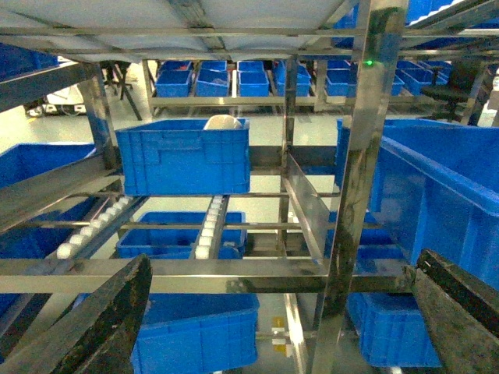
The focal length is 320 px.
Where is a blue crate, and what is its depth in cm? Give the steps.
Position in the image: (170, 156)
Opposite edges: (121, 158), (247, 155)
Size in the image = √((247 − 121)² + (158 − 155)²) = 126 px
Physical size ≈ 30.2 cm
Distance from the camera = focal length × physical size ÷ size in the image = 320 × 30.2 ÷ 126 = 76.7 cm
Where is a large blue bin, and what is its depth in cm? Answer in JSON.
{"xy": [129, 245], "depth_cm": 109.5}
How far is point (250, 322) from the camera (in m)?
0.728
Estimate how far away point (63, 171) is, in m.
0.898
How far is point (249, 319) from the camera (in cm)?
72.2
